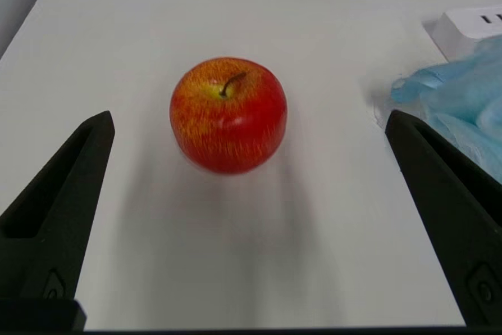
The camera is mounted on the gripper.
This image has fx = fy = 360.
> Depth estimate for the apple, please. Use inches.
approximately 9.0 inches
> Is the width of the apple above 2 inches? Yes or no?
yes
